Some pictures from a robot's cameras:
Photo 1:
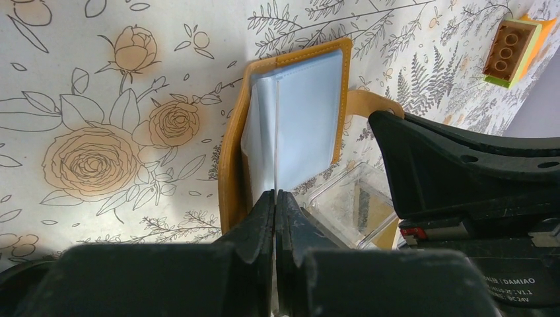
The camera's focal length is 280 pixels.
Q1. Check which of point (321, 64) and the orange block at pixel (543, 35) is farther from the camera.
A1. orange block at pixel (543, 35)

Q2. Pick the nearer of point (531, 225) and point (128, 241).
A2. point (531, 225)

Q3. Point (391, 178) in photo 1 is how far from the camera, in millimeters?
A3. 197

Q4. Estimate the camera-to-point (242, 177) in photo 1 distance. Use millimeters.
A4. 189

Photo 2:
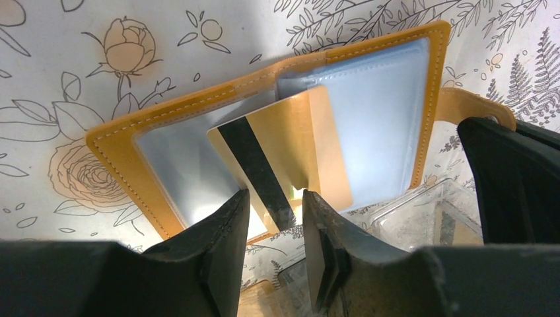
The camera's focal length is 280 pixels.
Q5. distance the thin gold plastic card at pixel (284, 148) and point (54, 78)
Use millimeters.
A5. 92

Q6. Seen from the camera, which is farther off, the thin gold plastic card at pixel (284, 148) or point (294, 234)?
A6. point (294, 234)

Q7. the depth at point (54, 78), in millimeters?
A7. 97

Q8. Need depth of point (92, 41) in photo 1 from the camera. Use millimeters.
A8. 109

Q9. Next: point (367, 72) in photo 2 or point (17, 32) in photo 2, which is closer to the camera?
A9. point (17, 32) in photo 2

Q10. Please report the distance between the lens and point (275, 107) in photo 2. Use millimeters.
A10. 121

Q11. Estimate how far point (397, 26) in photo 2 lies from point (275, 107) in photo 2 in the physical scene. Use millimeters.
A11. 70

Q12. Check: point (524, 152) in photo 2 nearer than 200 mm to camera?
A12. yes

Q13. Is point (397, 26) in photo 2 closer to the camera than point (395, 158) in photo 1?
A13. yes

